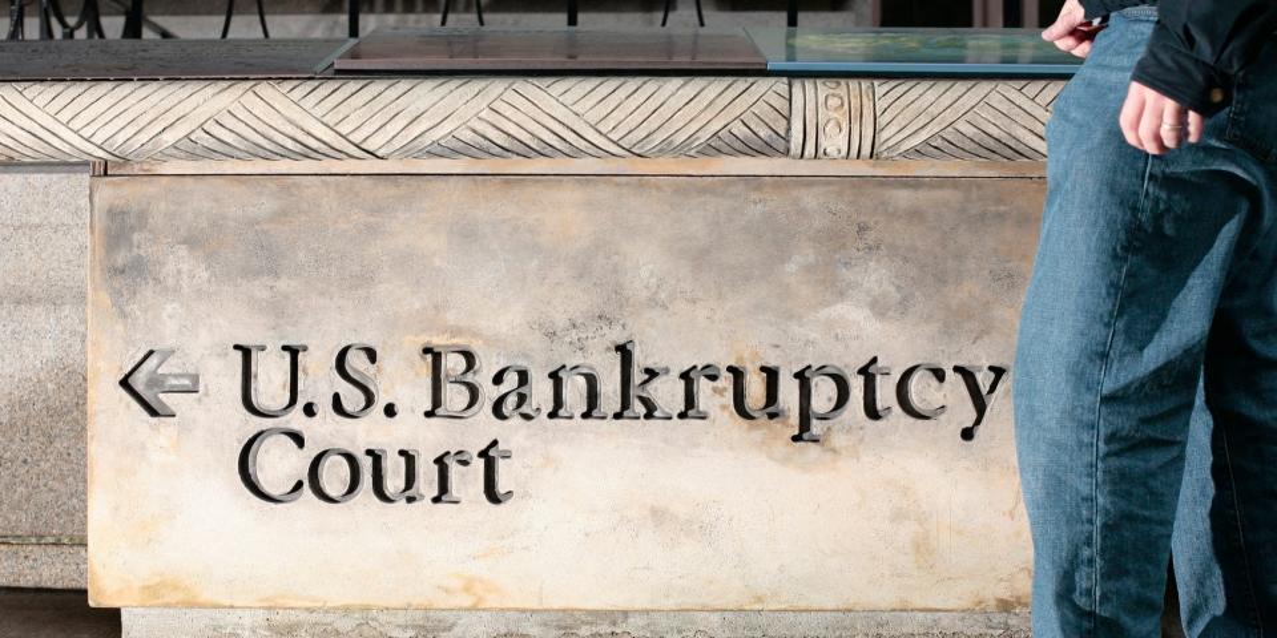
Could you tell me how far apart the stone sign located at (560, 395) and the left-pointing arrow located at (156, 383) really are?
0.53 m
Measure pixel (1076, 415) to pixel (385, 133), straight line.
0.91 m
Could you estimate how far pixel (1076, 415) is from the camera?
1.77 m
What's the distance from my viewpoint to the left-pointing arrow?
2.22 m
